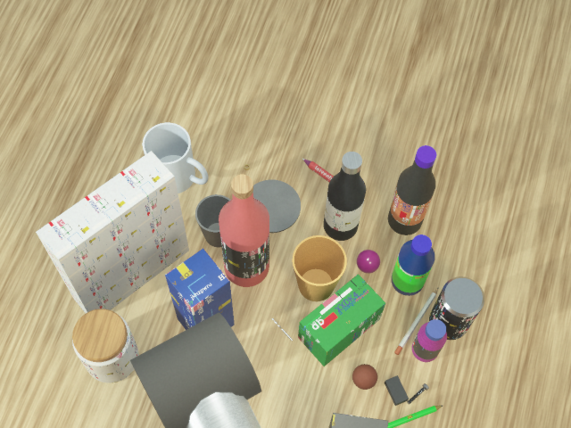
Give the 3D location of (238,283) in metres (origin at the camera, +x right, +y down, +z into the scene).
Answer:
(-0.077, 0.116, 1.486)

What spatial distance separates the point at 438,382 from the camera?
4.693 feet

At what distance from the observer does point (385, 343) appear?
57.32 inches

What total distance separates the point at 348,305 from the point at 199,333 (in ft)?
1.442

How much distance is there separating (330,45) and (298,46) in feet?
0.200

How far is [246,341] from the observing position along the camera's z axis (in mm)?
1453

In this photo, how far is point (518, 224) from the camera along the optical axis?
1.552 meters

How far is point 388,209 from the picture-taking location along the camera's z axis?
1.560 meters

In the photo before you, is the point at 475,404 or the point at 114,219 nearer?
the point at 114,219

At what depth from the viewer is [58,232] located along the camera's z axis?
1233 millimetres

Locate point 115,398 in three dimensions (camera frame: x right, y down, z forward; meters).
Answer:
(-0.267, 0.289, 1.410)

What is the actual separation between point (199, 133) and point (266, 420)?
53.0cm

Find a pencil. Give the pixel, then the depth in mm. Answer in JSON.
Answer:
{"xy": [416, 322], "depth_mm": 1464}

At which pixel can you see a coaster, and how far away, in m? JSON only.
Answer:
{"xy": [278, 203], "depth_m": 1.556}

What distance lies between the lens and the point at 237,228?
1.308 meters

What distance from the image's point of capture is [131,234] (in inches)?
51.88

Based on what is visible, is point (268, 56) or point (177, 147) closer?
point (177, 147)

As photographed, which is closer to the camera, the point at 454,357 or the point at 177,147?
the point at 454,357

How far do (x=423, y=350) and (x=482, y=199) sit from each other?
322mm
